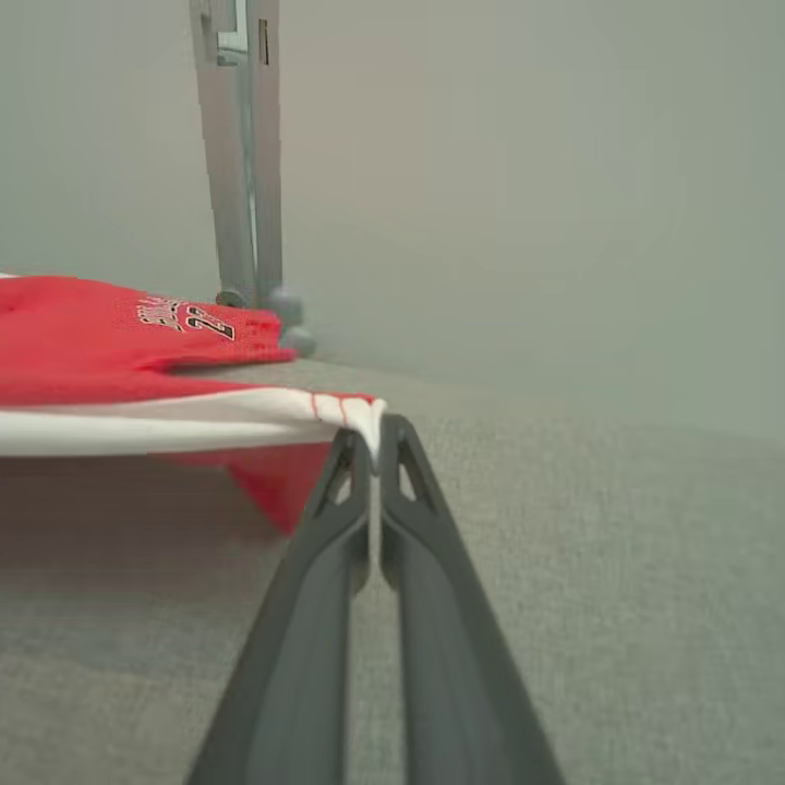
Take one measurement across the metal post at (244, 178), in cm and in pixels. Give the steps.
True size ≈ 7.7 cm
Edge pixels: (208, 182), (281, 174)
Apparent size = sqrt((281 - 208)^2 + (182 - 174)^2) = 73 px
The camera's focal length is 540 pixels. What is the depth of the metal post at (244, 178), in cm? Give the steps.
Distance from the camera = focal length * true size / apparent size = 540 * 7.7 / 73 = 57.0 cm
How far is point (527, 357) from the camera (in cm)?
62.0
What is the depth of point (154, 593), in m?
0.192
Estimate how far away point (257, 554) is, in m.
0.208
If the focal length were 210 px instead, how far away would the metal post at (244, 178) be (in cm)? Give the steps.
Distance from the camera = focal length * true size / apparent size = 210 * 7.7 / 73 = 22.2 cm
